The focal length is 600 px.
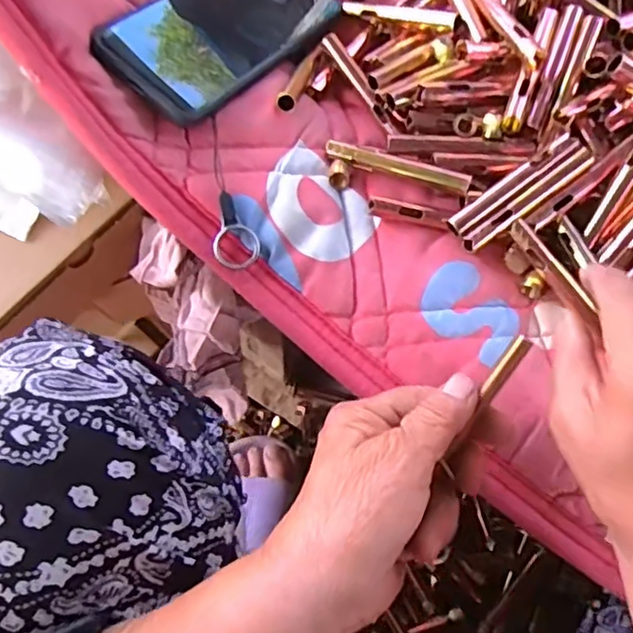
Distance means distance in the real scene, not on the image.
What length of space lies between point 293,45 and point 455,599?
20.08 inches

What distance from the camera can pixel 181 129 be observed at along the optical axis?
34.4 centimetres

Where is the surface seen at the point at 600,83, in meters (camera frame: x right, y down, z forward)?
(0.162, -0.133, 0.341)

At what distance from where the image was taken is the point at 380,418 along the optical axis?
258 millimetres

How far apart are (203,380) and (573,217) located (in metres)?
0.28

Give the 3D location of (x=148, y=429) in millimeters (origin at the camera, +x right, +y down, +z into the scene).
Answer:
(-75, 51, 267)

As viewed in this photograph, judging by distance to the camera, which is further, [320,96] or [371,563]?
[320,96]

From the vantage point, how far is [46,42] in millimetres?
312

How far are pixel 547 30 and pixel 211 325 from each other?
0.29 meters

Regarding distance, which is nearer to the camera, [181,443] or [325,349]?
[181,443]

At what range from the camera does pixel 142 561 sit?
0.26 meters

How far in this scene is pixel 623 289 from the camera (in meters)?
0.24

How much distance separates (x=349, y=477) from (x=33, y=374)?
0.14m

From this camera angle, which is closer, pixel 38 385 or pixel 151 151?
pixel 38 385

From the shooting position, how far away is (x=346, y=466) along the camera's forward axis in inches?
9.36

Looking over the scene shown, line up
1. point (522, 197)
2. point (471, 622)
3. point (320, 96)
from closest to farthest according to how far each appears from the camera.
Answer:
point (522, 197) < point (320, 96) < point (471, 622)

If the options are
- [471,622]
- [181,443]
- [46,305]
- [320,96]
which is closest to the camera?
[181,443]

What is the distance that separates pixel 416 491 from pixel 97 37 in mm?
292

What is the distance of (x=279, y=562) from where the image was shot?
22.6 cm

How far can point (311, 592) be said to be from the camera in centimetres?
21.9

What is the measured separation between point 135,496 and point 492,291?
208 millimetres

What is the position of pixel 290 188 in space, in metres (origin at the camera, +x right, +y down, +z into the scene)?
(-0.014, -0.072, 0.336)

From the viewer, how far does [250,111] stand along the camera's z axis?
34.7 centimetres
